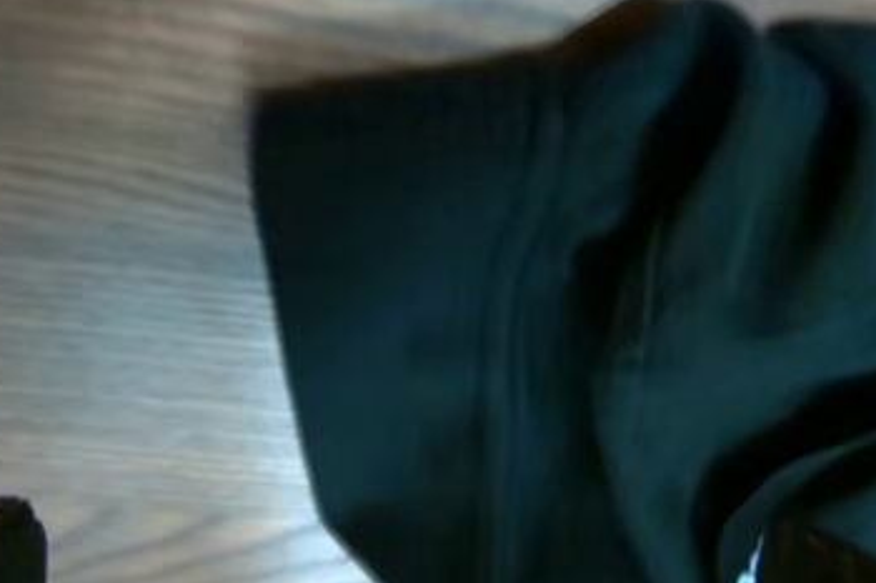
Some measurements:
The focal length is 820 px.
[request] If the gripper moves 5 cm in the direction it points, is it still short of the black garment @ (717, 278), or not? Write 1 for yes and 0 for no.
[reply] 1
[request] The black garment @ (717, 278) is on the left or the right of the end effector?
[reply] Right.
